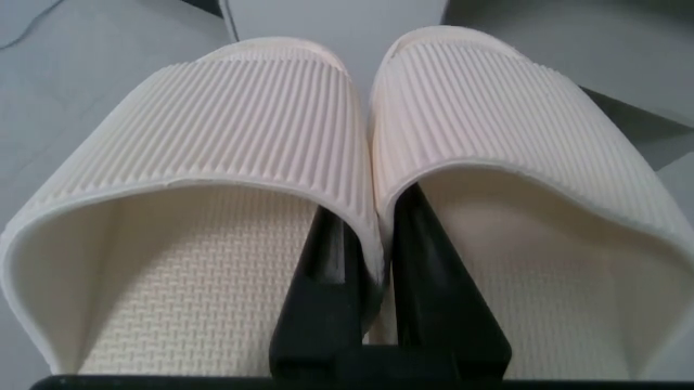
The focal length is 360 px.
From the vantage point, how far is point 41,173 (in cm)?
71.2

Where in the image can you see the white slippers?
(251, 130)
